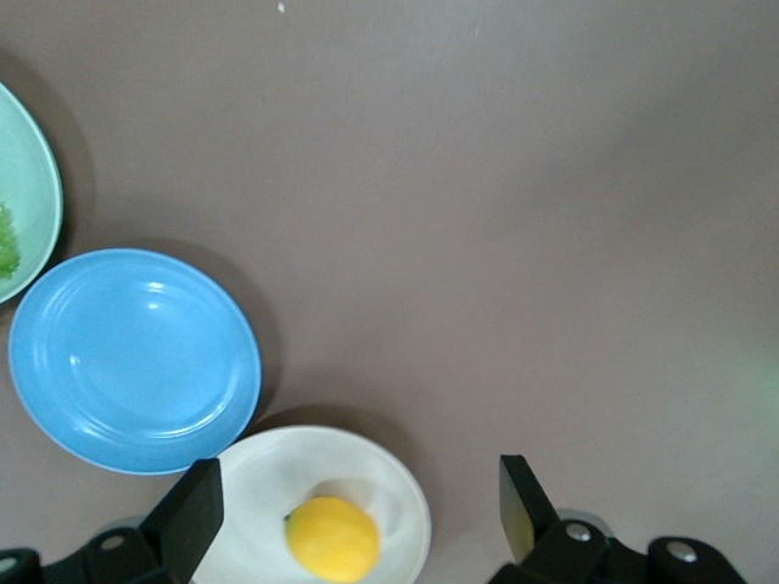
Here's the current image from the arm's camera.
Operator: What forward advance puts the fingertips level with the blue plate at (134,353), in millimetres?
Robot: 229 mm.
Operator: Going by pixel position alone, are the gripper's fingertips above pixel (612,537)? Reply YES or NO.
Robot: YES.
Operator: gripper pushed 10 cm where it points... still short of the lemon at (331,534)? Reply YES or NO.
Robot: YES.
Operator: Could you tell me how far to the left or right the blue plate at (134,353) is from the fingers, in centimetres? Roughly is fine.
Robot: Left 20 cm.
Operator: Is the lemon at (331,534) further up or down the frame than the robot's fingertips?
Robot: Down.
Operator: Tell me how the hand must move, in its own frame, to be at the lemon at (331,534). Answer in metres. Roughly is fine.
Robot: Left 0.04 m, then down 0.16 m, then forward 0.20 m.
